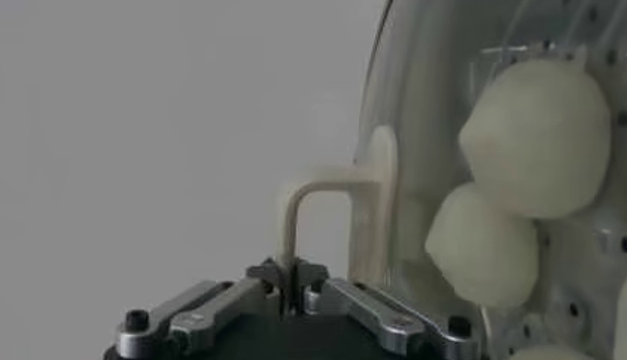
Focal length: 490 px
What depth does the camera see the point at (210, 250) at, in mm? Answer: 555
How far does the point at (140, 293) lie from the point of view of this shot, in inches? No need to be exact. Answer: 22
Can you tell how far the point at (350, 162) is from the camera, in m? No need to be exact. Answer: 0.56
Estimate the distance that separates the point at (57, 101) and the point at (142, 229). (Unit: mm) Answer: 168
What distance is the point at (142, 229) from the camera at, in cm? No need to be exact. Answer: 54
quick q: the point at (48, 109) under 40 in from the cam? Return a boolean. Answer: true
